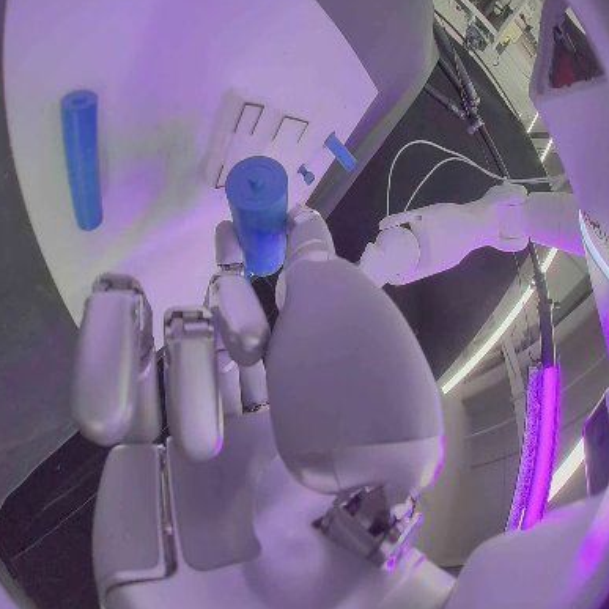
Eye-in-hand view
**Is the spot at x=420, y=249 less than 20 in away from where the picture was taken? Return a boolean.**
True

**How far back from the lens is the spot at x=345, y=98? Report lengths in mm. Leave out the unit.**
199

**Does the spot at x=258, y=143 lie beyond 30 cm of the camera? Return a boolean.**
False

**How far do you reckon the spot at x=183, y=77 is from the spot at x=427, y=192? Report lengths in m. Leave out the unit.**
0.750

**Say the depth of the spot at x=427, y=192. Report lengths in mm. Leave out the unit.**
611

